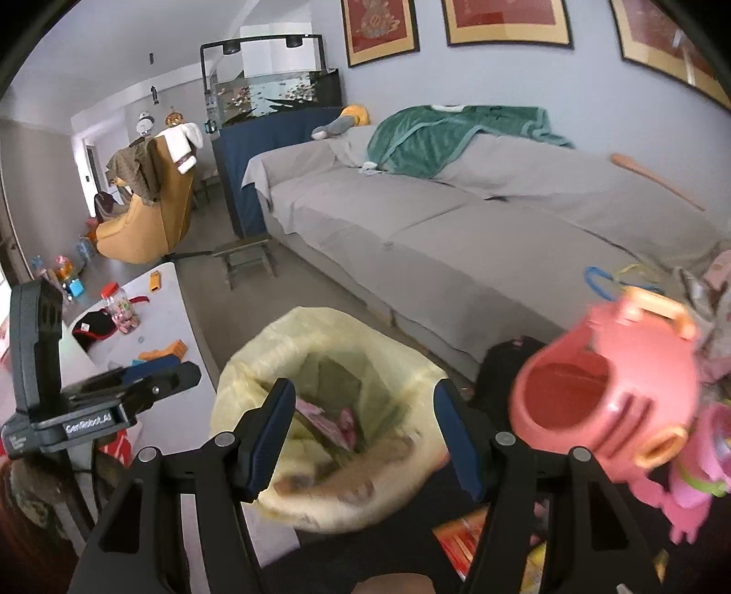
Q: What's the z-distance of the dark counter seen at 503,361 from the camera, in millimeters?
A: roughly 352 mm
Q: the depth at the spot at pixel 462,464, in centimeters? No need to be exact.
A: roughly 8 cm
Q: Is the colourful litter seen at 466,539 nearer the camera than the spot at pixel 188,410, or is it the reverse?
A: the colourful litter seen at 466,539
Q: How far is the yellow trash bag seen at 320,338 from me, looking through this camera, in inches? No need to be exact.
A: roughly 14 in
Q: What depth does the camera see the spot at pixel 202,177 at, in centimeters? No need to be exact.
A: roughly 322 cm
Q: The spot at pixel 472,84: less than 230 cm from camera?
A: yes
